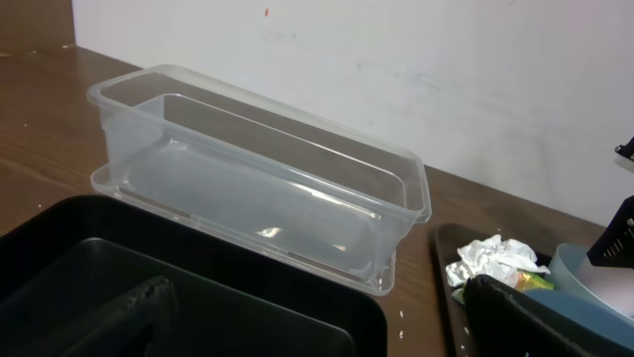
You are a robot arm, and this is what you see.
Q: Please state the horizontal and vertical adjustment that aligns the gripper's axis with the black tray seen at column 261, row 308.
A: left 48 mm / down 144 mm
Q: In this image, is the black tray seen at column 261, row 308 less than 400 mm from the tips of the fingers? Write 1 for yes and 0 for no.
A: 1
